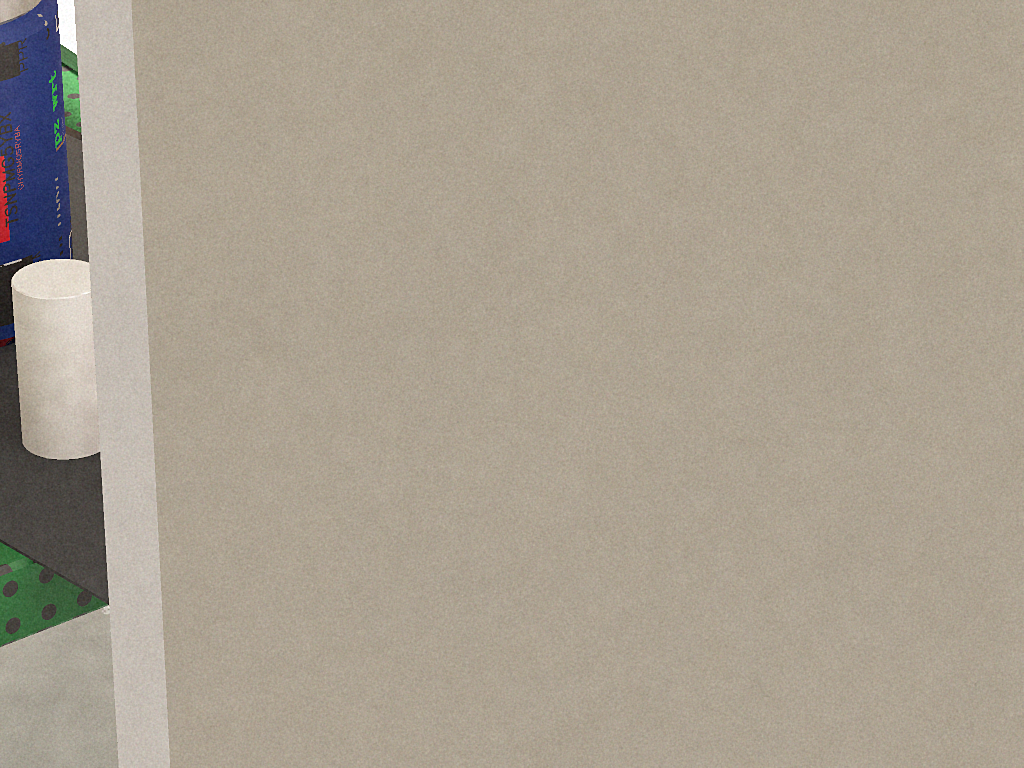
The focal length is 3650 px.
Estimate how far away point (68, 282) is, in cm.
120.3
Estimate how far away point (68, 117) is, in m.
1.483
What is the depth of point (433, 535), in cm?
78.4
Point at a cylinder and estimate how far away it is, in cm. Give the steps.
Pixel: (56, 359)
Edge pixels: (49, 260), (61, 459)
Apparent span = sqrt((61 - 49)^2 + (459 - 260)^2) = 199 px
Physical span: about 6.6 cm
Distance = focal length * physical span / apparent span = 3650 * 6.6 / 199 = 121.1 cm
